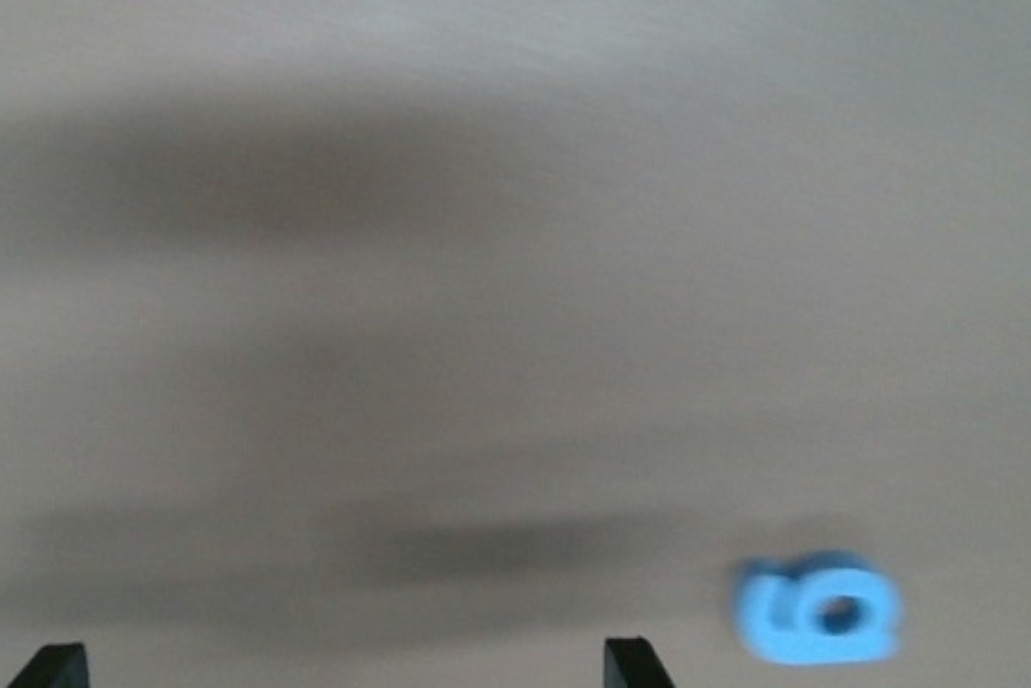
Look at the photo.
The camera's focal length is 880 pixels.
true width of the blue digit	1 in
